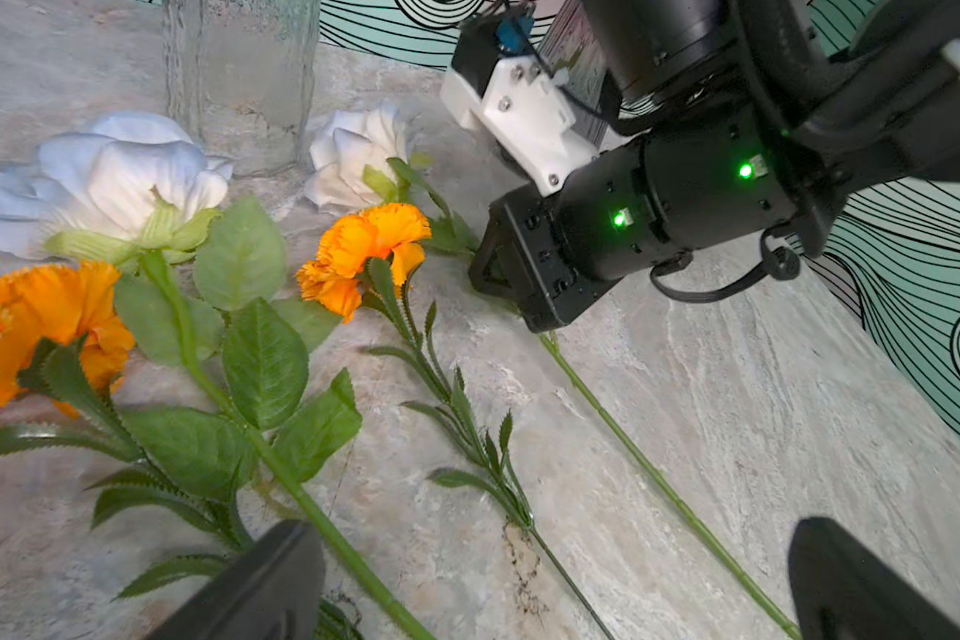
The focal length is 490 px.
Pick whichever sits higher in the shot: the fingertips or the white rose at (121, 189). the white rose at (121, 189)
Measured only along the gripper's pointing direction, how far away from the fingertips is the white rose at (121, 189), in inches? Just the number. 5.6
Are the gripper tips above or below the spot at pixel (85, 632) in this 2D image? above
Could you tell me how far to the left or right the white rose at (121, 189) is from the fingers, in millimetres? 189 to the left
